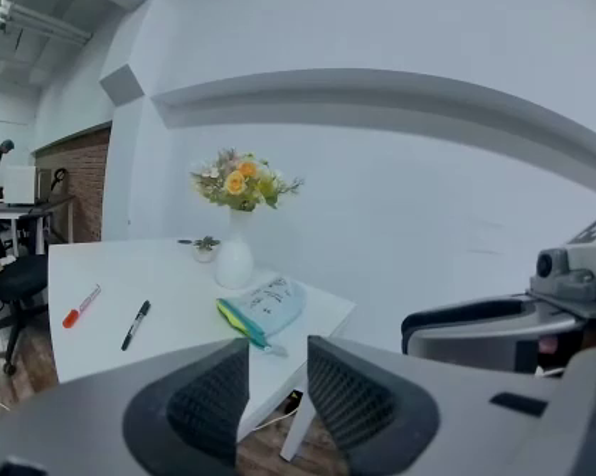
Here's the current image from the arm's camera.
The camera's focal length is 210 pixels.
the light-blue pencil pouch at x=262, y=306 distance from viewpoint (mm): 393
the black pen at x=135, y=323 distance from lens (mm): 293
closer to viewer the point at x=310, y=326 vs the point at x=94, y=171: point at x=310, y=326
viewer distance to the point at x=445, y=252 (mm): 667
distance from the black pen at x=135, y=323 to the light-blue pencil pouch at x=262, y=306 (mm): 230
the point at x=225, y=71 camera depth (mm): 728
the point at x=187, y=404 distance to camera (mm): 59
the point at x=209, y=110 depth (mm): 953
